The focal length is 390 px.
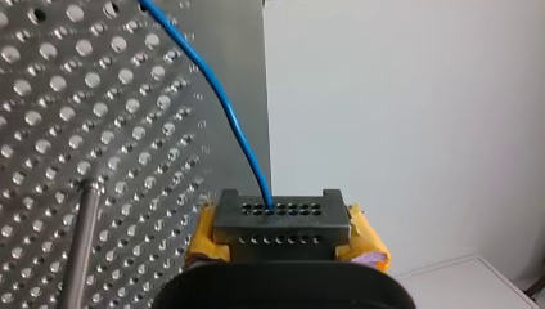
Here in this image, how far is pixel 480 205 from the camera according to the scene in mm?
1415

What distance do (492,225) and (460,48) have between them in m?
0.758

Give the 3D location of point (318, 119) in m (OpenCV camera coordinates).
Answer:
(0.122, -0.128, 1.068)

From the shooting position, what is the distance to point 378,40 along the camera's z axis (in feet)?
3.309

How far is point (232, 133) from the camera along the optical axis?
0.938 feet

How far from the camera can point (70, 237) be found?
0.288 metres

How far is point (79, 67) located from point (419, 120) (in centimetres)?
108.2

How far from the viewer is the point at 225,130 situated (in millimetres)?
284

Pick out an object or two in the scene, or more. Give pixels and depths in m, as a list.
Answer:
- thin metal rod [82, 245]: 0.220 m

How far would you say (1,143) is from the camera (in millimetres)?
245

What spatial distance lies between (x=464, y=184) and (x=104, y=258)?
4.278ft

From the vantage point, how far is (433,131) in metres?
1.197

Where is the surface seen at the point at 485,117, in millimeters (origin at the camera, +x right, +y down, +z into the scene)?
(667, -150, 1229)

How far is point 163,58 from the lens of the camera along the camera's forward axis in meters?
0.249

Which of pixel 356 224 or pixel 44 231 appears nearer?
pixel 356 224

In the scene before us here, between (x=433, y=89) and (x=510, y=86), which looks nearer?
(x=433, y=89)

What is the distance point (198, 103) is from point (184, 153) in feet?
0.130
